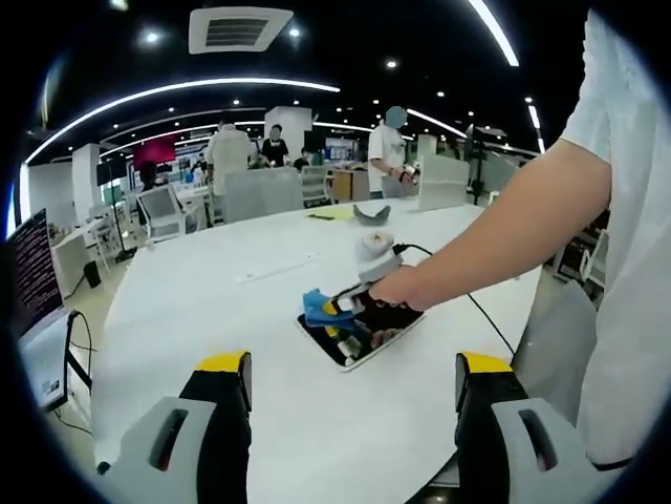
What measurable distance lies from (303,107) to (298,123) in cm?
51.1

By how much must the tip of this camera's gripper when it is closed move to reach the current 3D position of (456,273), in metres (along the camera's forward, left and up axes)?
(0.129, -0.136, 0.031)

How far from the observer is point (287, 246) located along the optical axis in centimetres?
77.0

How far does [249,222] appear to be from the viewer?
1.05 meters

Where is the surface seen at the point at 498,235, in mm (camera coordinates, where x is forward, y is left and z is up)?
(206, -165, 25)

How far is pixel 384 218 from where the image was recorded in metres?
1.04

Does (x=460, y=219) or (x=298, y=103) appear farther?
(x=298, y=103)

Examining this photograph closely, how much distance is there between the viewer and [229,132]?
5.462 ft

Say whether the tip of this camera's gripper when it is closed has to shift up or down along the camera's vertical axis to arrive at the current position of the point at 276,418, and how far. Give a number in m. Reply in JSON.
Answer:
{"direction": "down", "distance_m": 0.170}

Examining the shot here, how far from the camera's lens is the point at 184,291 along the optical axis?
479 mm

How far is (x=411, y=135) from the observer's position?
17.220ft

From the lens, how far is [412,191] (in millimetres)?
1851

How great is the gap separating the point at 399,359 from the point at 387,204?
50.24 inches

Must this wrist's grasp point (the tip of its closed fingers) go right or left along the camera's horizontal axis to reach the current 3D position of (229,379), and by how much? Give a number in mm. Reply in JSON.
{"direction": "left", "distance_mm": 48}

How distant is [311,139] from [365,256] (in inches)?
159.64

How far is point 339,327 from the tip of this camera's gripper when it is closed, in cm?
30.0

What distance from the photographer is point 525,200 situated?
17.7 cm

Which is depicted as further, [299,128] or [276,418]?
[299,128]

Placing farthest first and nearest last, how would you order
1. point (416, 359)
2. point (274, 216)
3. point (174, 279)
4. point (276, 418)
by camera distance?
point (274, 216)
point (174, 279)
point (416, 359)
point (276, 418)

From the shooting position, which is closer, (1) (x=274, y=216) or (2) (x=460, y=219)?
(1) (x=274, y=216)

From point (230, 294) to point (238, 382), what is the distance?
0.49 metres

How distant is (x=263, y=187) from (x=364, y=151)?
5168 mm

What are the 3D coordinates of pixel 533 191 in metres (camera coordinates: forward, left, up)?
(0.169, -0.196, 0.071)

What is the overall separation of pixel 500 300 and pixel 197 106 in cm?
635.9

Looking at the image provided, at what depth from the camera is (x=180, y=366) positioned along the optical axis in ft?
0.91

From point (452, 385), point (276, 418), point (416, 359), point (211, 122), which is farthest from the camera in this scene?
point (211, 122)

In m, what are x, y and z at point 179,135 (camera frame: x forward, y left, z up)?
(4.381, 5.012, 3.602)
